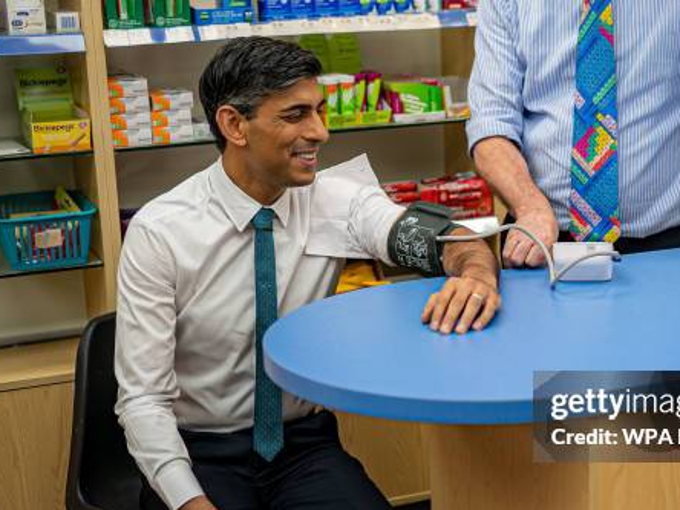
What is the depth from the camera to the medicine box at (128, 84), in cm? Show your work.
Edge pixels: (107, 87), (147, 84)
Real size across the line of sight ~ 11.7 cm
Size in the image = sqrt((147 - 107)**2 + (87 - 84)**2) = 40 px
Focal length ~ 1300 px
Depth = focal length * real size / size in the image = 1300 * 11.7 / 40 = 380.2 cm
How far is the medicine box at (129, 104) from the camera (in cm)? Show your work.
Edge pixels: (109, 106), (150, 102)
Real size across the line of sight ~ 12.0 cm
Size in the image = sqrt((150 - 109)**2 + (106 - 102)**2) = 41 px
Depth = focal length * real size / size in the image = 1300 * 12.0 / 41 = 380.5 cm
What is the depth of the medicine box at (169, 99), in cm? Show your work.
Edge pixels: (150, 99), (193, 99)
Real size across the line of sight ~ 13.1 cm
Size in the image = 193 - 150 = 43 px
Depth = focal length * real size / size in the image = 1300 * 13.1 / 43 = 396.0 cm
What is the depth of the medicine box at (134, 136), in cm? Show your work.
Edge pixels: (112, 138), (152, 135)
Real size across the line of sight ~ 11.9 cm
Size in the image = sqrt((152 - 112)**2 + (138 - 135)**2) = 40 px
Depth = focal length * real size / size in the image = 1300 * 11.9 / 40 = 386.8 cm
